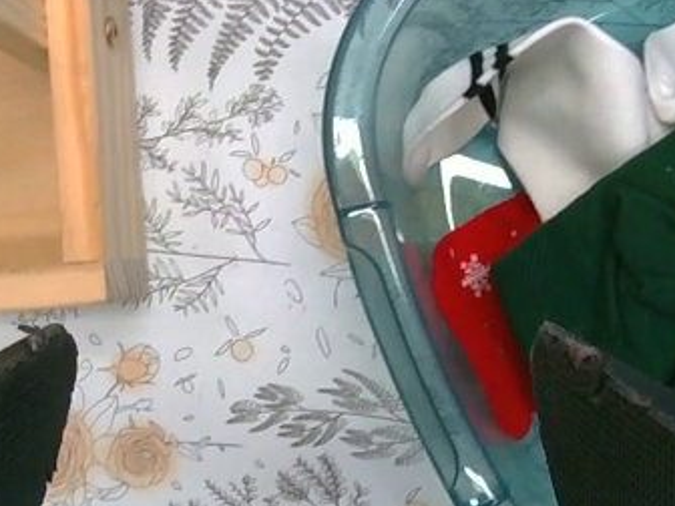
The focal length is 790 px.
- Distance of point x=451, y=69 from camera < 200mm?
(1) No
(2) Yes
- 1
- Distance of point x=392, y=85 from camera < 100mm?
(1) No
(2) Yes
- 1
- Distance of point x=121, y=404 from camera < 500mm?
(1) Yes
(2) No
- 1
